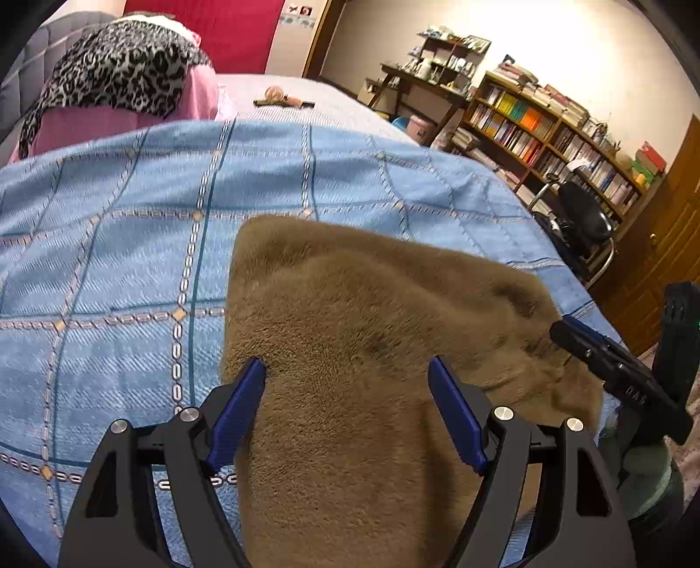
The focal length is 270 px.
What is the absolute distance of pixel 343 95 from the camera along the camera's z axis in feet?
5.483

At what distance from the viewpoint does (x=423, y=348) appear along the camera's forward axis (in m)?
0.149

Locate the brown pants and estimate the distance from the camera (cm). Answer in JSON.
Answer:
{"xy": [372, 350], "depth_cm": 13.8}

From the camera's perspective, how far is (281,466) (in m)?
0.092

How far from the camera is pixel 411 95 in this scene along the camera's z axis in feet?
8.340

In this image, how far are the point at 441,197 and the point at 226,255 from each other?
36.3cm

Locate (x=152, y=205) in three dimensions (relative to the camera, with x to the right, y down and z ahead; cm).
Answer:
(-21.3, -9.2, 22.9)

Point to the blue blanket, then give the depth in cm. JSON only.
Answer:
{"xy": [131, 245], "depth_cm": 20.0}

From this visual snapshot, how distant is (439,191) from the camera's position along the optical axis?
1.440 feet

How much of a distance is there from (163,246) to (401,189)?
0.341m

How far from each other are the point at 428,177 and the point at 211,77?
2.561ft

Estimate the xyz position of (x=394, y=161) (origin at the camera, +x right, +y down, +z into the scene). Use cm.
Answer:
(8.5, -22.9, 44.1)

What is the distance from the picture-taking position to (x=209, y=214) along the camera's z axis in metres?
0.257

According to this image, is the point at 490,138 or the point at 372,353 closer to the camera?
the point at 372,353

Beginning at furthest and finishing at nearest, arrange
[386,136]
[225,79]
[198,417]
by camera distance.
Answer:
[225,79], [386,136], [198,417]

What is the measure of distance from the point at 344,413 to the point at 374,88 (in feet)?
12.119

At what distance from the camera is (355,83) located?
3.395 metres

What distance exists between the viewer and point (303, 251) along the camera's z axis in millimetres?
165

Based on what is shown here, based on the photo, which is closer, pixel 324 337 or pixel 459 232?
pixel 324 337
